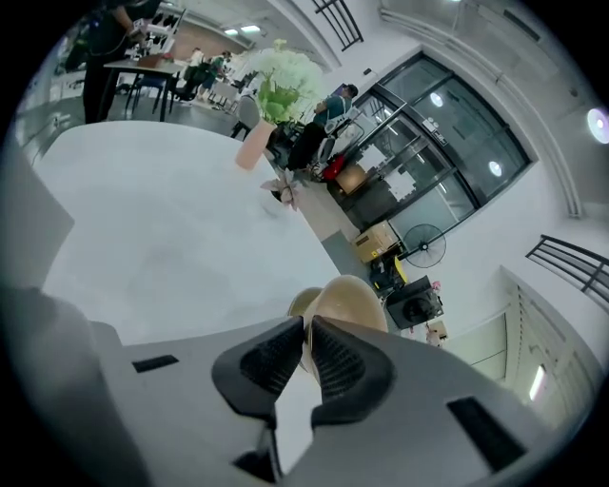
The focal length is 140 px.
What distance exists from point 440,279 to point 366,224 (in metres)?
2.191

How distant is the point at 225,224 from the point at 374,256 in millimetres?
2786

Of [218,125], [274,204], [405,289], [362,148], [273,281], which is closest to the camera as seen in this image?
[273,281]

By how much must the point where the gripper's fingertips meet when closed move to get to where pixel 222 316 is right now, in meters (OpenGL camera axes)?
(-0.108, -0.040, -0.058)

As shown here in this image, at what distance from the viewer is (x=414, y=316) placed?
2.268 meters

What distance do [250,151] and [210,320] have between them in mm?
391

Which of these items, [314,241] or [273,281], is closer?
[273,281]

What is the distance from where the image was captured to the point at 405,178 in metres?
2.752

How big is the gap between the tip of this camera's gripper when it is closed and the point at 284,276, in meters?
0.169

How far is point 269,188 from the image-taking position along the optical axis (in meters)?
0.279

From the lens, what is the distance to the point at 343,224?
10.461ft

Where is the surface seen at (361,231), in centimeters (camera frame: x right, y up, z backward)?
(136.9, 39.5, -364.9)

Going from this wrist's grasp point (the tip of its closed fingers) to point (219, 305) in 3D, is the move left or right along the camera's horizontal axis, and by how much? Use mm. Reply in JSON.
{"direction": "left", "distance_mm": 114}

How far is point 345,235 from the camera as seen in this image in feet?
9.675

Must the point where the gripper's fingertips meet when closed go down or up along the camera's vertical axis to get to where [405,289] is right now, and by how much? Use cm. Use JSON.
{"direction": "down", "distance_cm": 81.5}

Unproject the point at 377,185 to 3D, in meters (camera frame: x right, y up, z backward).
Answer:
(1.654, 1.471, -3.154)

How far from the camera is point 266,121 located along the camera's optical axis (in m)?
0.276

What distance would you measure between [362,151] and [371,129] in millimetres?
611

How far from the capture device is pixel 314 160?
3138 millimetres

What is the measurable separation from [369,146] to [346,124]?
61.29 inches

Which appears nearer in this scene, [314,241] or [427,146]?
[314,241]

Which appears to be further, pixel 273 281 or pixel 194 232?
pixel 273 281

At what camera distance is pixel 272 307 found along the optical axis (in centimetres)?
22.1

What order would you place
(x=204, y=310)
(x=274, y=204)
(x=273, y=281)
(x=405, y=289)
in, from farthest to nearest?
(x=405, y=289)
(x=274, y=204)
(x=273, y=281)
(x=204, y=310)

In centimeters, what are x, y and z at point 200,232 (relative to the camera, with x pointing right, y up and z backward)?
(-17.3, 2.2, -19.8)

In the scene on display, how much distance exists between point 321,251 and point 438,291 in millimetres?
3052

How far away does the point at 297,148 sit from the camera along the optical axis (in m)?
2.310
